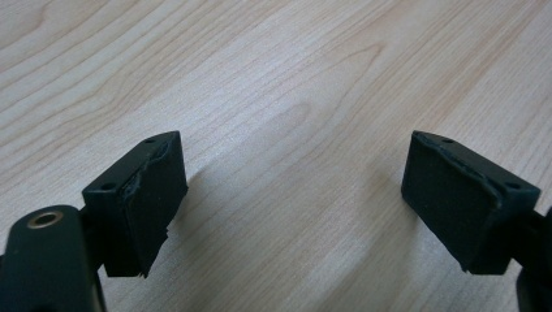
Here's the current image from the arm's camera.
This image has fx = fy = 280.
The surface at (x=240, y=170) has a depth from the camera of 0.10 m.
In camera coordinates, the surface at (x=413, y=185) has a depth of 0.09 m.
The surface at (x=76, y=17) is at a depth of 0.14 m.
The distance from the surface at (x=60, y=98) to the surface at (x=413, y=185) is 0.14 m.
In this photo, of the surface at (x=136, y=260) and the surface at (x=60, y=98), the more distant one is the surface at (x=60, y=98).
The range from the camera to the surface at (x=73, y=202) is 0.10 m.
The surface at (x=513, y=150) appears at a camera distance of 0.11 m.
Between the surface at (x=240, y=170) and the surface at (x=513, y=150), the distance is 0.11 m.
